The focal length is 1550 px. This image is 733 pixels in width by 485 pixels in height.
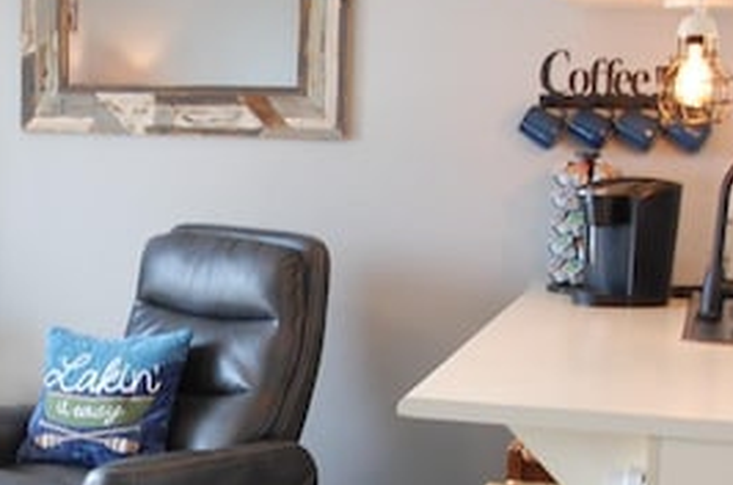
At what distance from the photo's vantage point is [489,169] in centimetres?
409

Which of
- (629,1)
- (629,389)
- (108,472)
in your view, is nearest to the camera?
(629,389)

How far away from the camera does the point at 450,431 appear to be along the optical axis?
418cm

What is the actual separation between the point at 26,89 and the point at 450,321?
4.46 ft

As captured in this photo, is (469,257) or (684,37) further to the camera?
(469,257)

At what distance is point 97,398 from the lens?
11.7ft

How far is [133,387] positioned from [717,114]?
1.56m

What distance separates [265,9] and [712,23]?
3.87 feet

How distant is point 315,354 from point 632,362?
105 centimetres

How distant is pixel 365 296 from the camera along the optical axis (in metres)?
4.19

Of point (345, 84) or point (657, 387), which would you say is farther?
point (345, 84)

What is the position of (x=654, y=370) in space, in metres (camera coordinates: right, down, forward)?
(0.48, 0.22, 2.70)

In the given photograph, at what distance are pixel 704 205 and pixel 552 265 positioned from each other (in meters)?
0.40

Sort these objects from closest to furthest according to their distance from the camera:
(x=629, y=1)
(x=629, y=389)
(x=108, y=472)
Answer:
1. (x=629, y=389)
2. (x=108, y=472)
3. (x=629, y=1)

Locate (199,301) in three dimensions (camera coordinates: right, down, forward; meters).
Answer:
(-0.41, 0.14, 3.78)

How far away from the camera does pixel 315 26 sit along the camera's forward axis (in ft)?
13.6

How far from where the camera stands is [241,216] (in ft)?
14.0

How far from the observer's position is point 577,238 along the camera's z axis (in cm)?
386

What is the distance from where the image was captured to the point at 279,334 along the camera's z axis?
3.60 m

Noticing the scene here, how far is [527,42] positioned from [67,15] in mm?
1256

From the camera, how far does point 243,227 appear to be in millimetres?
4095

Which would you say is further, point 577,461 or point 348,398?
point 348,398

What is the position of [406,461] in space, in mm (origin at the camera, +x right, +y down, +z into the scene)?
(108, 592, 4204)
